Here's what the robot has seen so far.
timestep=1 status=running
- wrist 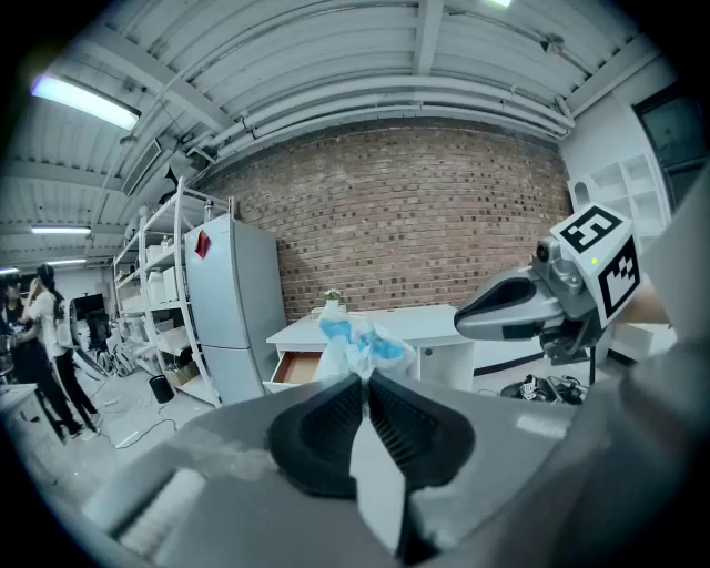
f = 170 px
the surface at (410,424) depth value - 0.07 m
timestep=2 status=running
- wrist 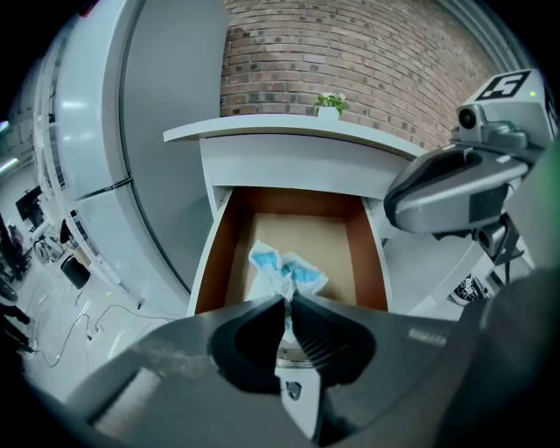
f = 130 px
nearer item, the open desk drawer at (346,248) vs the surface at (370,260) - The surface at (370,260)
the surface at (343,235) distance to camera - 0.31 m
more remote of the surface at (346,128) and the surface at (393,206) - The surface at (346,128)
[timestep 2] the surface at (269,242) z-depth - 0.31 m
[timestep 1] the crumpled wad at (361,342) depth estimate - 0.10 m
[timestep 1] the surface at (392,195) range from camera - 1.23 m
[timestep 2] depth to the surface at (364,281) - 0.21 m
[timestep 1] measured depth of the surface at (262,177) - 1.34 m
